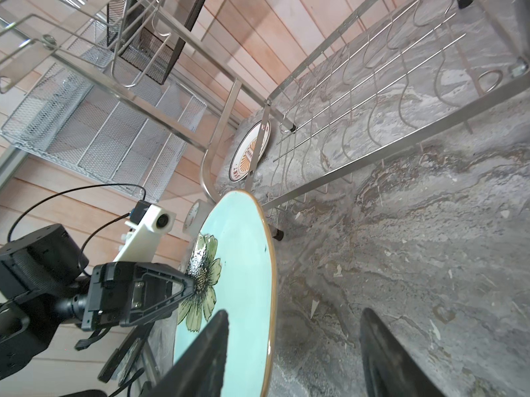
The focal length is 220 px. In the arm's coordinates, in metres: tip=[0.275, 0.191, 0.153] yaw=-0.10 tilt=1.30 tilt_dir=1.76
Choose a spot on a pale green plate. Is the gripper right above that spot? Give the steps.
Pale green plate: pixel (243, 288)
Where the gripper would land: (422, 353)
Gap right in the image ~ -0.079 m
Gap up in the image ~ 0.038 m
Image right, in the arm's axes = (cos(yaw), sin(yaw)) = (cos(-0.10), sin(-0.10)) = (0.995, -0.100)
Image up, in the arm's axes = (-sin(yaw), cos(yaw)) = (0.100, 0.995)
Move = gap right * image right + gap up * image up = -0.079 * (0.995, -0.100) + 0.038 * (0.100, 0.995) = (-0.075, 0.046) m
Target = tip + move = (0.275, 0.191) + (-0.075, 0.046) = (0.200, 0.237) m
Distance to move = sqrt((-0.075)**2 + 0.046**2) = 0.088 m
Lined up (within 0.02 m)? 0.088 >= 0.02, so no
